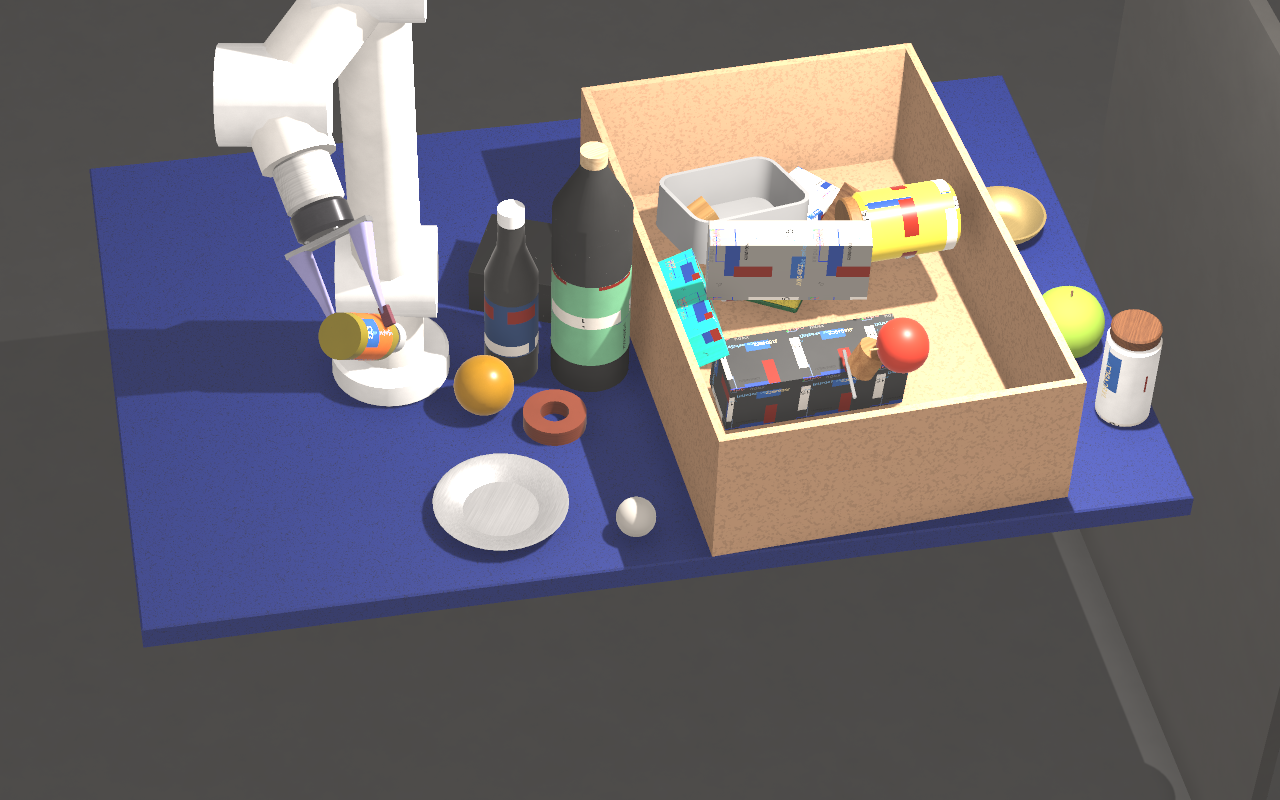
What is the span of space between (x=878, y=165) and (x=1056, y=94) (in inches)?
53.12

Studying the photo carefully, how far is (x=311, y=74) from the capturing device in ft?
9.919

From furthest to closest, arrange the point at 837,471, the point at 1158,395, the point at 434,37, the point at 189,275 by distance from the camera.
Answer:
the point at 434,37 → the point at 1158,395 → the point at 189,275 → the point at 837,471

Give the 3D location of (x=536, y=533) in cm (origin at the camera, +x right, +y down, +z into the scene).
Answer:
(-11.0, 14.1, 334.8)

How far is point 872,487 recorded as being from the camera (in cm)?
333.6

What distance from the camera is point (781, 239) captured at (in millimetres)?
3405

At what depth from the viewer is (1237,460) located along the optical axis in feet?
12.227

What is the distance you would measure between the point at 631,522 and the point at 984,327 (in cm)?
51.9

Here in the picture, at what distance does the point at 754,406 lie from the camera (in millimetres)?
3459

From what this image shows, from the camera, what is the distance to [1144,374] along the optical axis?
344.7 centimetres

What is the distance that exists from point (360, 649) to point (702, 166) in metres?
0.868

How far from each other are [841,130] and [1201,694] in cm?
84.9

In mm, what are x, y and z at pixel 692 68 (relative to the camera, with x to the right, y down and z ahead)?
(85, -538, 5124)

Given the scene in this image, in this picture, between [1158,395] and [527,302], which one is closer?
[527,302]

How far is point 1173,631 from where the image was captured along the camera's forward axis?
4.035 m

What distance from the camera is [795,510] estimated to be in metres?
3.330
